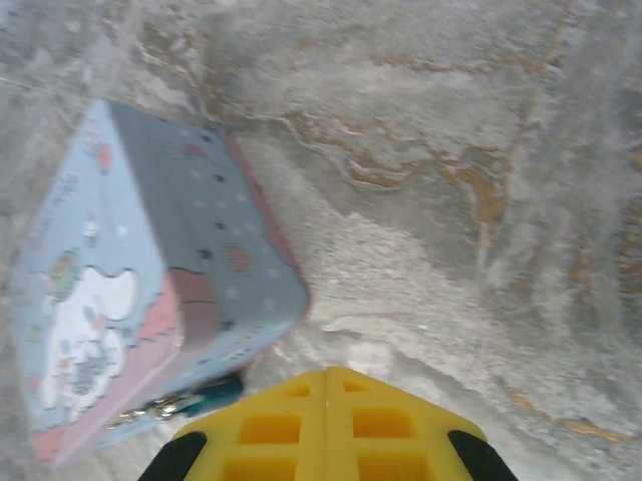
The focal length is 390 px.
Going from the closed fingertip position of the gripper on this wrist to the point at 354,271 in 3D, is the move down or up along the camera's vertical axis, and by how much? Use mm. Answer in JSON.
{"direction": "up", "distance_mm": 22}

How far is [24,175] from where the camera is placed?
1.599 ft

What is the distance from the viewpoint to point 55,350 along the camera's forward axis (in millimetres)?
206

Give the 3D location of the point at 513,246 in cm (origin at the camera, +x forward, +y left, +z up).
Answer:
(13.9, -6.8, -0.2)

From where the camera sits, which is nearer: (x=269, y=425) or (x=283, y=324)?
(x=269, y=425)

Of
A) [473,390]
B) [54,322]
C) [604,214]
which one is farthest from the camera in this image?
[54,322]

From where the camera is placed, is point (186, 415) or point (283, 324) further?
point (186, 415)

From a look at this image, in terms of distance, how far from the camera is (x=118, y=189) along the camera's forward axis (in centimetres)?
16.4

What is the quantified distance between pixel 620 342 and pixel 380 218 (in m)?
0.09

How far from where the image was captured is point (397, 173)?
168mm

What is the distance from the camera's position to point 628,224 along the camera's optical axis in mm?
119

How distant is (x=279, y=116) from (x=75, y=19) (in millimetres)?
332

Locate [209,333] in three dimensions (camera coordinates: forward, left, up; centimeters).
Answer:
(14.8, 4.3, -3.5)

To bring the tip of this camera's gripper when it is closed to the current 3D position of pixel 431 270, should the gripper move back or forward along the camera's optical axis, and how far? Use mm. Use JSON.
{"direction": "forward", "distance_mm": 64}

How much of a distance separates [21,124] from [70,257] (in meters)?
0.43

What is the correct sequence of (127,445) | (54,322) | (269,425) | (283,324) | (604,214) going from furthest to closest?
(127,445) > (54,322) > (283,324) > (604,214) > (269,425)

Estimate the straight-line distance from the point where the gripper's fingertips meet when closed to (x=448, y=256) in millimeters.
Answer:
83

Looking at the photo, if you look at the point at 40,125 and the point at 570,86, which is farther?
the point at 40,125

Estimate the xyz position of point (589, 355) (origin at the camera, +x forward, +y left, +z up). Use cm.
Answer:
(12.5, -8.6, -3.7)

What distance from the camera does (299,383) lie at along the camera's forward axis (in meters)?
0.08

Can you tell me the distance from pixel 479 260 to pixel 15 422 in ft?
1.96

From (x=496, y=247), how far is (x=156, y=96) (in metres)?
0.27

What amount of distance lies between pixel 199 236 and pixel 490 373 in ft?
0.41

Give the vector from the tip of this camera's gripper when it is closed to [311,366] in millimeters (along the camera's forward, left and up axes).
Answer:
(102, 6, -27)

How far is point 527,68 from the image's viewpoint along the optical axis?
138mm

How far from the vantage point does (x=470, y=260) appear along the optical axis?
148 mm

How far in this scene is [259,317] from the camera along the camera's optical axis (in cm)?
16.8
